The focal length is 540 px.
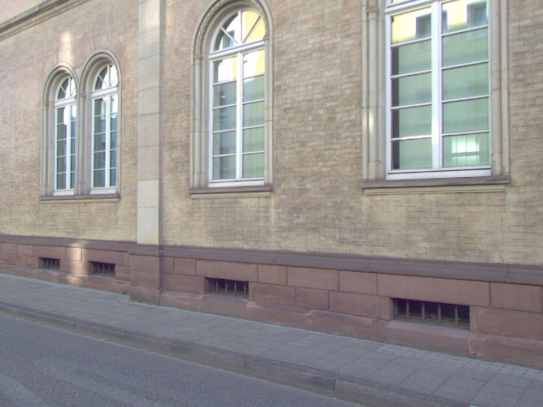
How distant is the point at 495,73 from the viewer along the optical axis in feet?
21.6

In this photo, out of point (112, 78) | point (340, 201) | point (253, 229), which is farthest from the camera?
point (112, 78)

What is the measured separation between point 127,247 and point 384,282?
4958 millimetres

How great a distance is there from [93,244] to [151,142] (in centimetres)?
269

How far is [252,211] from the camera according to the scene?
763cm

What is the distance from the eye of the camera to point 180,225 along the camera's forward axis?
27.7 ft

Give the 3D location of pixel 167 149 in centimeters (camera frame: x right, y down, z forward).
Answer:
(-168, -84, 865)

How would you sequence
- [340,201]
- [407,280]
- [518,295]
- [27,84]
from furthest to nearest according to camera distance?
[27,84]
[340,201]
[407,280]
[518,295]

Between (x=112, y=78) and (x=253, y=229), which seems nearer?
(x=253, y=229)

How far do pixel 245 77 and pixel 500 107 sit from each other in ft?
11.7

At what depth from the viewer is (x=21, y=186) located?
39.0 ft

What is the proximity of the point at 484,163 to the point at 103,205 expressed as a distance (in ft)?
22.1

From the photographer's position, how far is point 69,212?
10.8 meters

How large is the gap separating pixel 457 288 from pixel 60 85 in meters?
9.12

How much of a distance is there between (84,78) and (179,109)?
329 centimetres

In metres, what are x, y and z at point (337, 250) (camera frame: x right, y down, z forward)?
(0.78, 0.56, 6.92)

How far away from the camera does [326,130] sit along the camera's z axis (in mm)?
7007

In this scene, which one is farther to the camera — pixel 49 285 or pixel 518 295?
pixel 49 285

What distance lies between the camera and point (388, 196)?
6525mm

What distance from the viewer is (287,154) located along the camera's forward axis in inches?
288

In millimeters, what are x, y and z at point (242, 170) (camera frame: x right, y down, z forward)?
(-443, -467, 8002)

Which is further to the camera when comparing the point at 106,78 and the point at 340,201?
the point at 106,78

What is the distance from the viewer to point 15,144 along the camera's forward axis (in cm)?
1211
